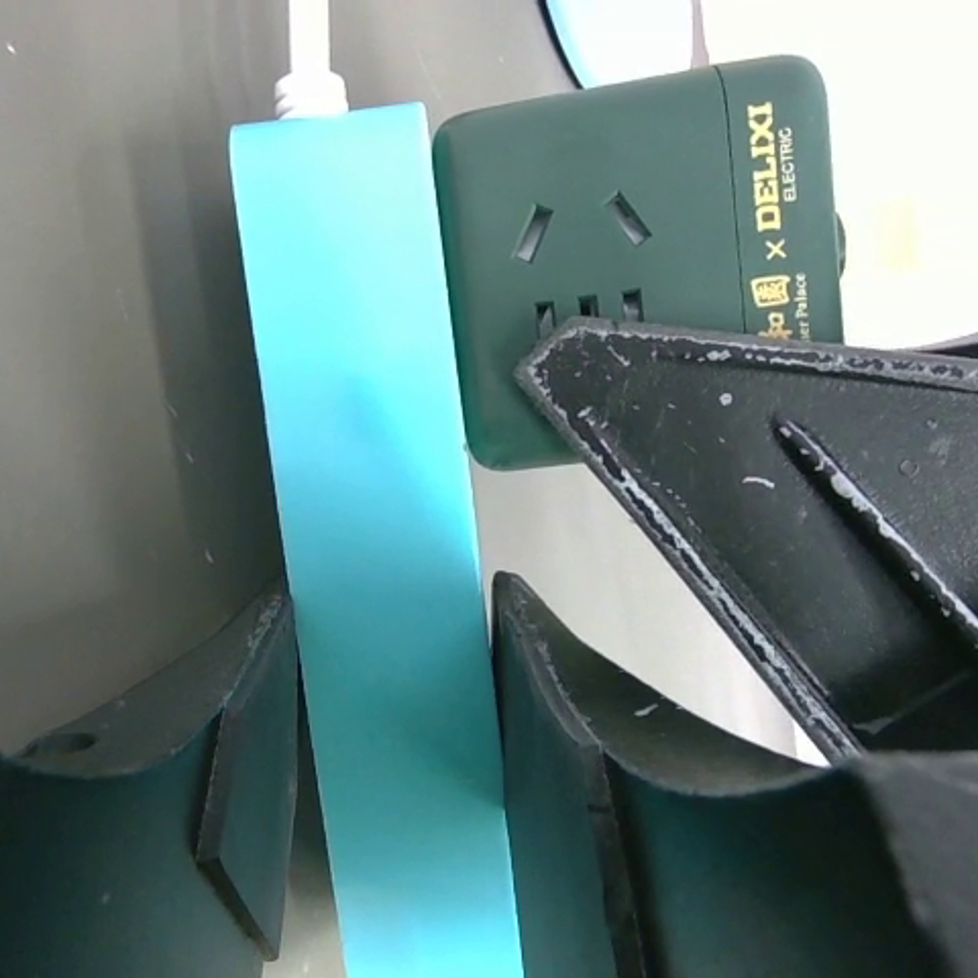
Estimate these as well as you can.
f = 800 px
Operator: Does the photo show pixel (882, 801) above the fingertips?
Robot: No.
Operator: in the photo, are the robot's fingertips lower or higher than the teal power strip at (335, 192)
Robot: Lower.
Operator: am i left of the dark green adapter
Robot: Yes.
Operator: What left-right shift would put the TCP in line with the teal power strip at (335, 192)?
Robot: Left: 1.0 centimeters.
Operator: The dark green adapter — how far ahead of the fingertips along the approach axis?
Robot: 3.2 centimeters.
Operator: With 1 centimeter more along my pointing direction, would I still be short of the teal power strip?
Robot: Yes.
